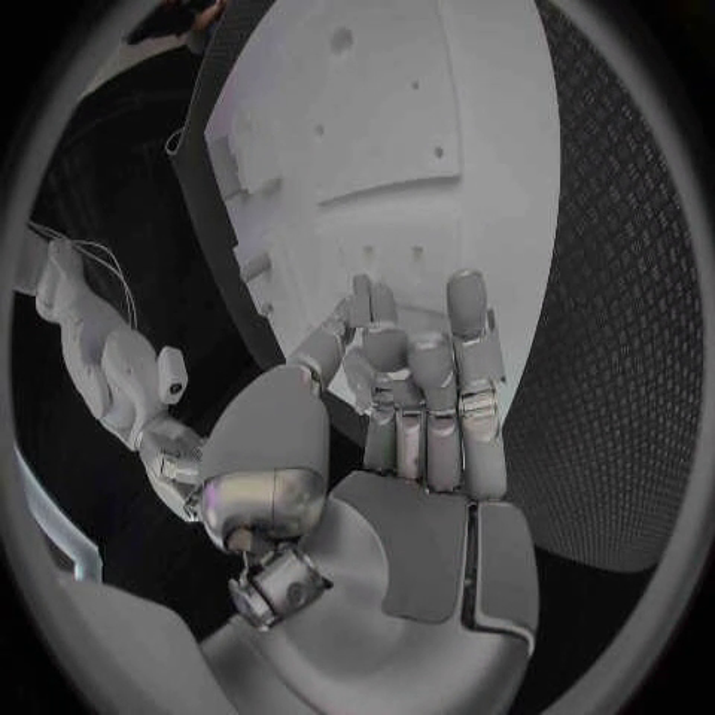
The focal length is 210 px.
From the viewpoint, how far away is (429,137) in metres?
0.07

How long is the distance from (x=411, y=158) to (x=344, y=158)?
0.04 meters

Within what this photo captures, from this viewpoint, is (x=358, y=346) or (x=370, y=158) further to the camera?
(x=358, y=346)

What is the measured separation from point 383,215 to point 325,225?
0.06 metres

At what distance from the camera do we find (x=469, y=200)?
83mm

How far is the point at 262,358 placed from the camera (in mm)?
522

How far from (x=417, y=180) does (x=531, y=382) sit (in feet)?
0.42

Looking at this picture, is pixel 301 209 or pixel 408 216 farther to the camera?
pixel 301 209

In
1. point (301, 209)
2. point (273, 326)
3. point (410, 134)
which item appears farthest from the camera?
point (273, 326)

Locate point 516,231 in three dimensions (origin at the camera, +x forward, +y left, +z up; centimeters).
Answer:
(7.5, -7.7, 5.0)

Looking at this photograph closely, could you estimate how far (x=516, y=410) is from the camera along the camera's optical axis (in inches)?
5.15

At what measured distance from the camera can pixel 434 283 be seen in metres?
0.12

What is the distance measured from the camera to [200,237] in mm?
412

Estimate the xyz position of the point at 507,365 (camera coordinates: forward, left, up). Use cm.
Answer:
(11.3, -9.7, -0.4)

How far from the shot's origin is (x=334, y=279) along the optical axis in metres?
0.17

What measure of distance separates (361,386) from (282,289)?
0.13 m

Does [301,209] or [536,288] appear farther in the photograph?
[301,209]

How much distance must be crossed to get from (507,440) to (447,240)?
151 mm

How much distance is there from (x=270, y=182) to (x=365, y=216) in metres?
0.10

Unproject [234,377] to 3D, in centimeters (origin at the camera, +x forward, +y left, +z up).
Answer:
(119.6, 84.2, -10.7)

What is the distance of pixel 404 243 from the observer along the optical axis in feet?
0.38

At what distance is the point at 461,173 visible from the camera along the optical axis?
78 millimetres

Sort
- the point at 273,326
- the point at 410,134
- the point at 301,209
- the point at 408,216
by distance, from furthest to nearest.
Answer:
the point at 273,326, the point at 301,209, the point at 408,216, the point at 410,134
